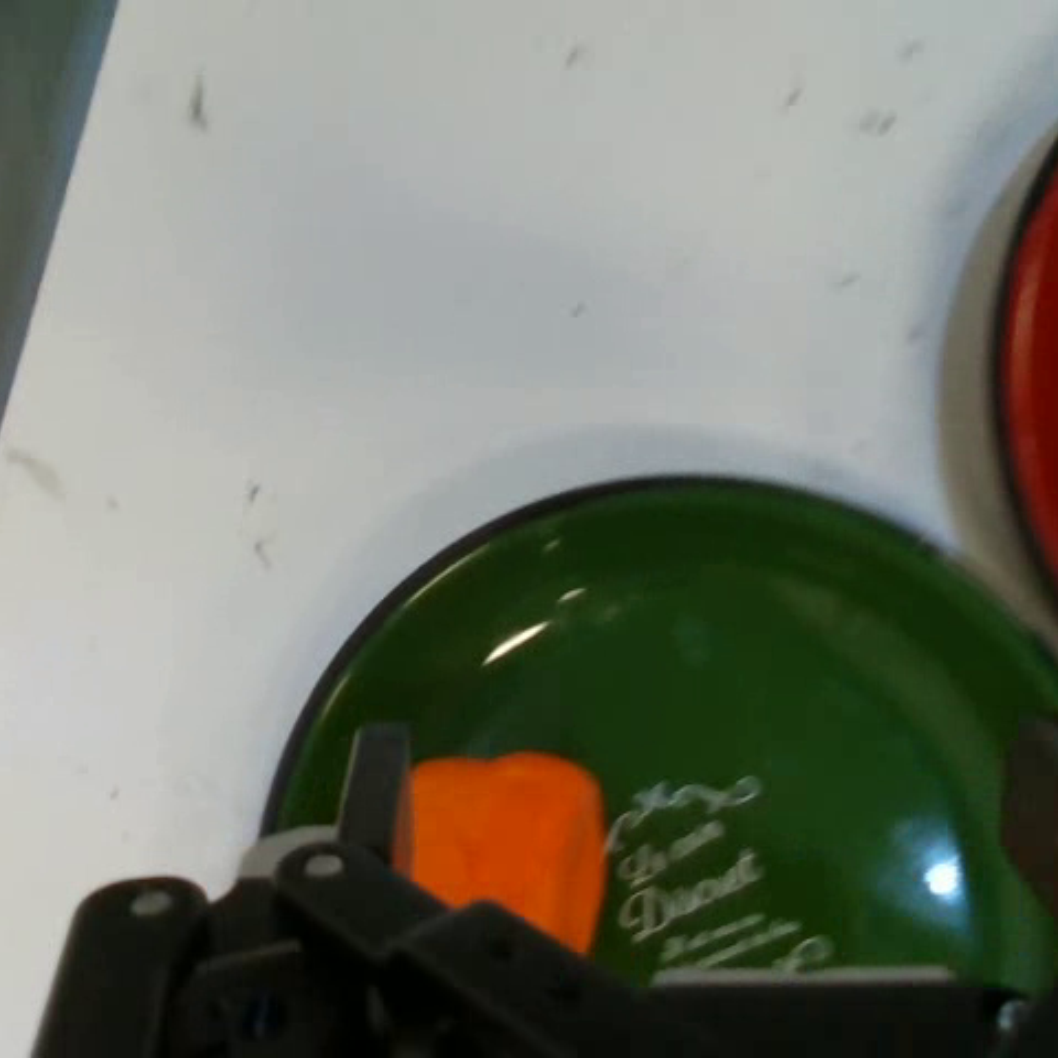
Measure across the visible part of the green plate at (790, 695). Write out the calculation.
Physical size ~ 13.3 cm
Edges: (654, 972), (712, 479)
Size in the image = sqrt((712 - 654)**2 + (972 - 479)**2) = 496 px
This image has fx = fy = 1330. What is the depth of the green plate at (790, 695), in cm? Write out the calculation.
Depth = focal length * physical size / size in the image = 1330 * 13.3 / 496 = 35.7 cm
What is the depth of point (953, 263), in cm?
38.7
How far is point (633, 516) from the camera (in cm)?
36.1
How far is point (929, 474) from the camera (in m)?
0.376
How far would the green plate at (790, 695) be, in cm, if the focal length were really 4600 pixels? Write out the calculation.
Depth = focal length * physical size / size in the image = 4600 * 13.3 / 496 = 123.3 cm
